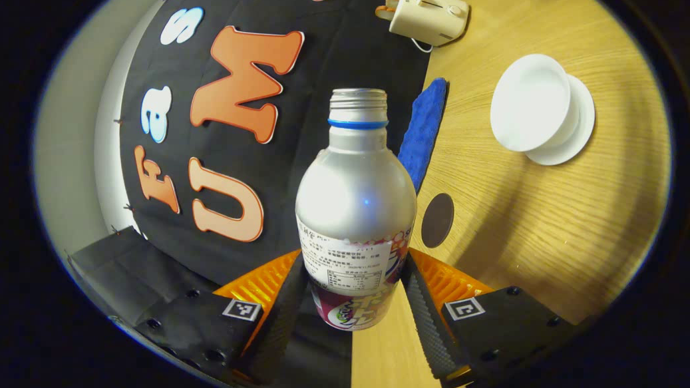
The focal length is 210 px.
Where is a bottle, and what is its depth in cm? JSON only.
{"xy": [356, 197], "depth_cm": 8.5}
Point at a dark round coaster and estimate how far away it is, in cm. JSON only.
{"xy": [436, 225], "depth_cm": 27.0}
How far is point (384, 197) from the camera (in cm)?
8.7
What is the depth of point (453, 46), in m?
0.370
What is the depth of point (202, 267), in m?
0.616
